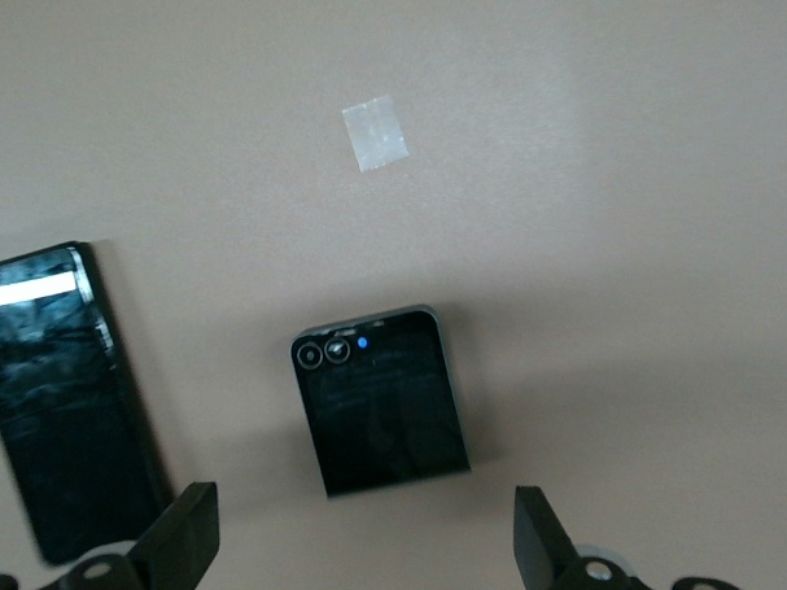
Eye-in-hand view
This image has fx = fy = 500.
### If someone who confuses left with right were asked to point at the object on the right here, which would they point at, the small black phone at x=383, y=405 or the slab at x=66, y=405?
The slab.

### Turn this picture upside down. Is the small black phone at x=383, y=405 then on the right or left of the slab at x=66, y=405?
Left.

